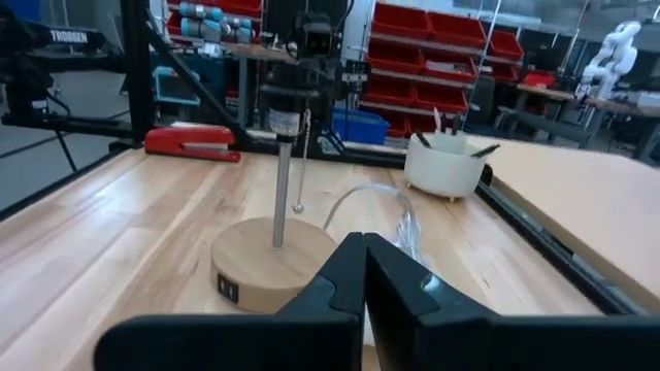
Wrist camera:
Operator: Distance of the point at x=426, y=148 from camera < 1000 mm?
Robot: yes
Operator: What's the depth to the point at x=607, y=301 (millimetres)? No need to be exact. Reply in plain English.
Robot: The point at x=607, y=301 sits about 385 mm away.
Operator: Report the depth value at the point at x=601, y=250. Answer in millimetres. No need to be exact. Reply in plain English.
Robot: Looks like 467 mm.
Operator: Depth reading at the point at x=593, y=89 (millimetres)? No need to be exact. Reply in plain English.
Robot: Depth: 2419 mm.
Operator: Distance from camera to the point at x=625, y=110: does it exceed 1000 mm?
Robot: yes
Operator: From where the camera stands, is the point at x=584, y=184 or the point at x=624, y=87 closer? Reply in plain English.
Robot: The point at x=584, y=184 is closest.
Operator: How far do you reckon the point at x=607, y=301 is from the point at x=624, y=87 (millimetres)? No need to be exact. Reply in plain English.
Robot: Roughly 2936 mm in a straight line.
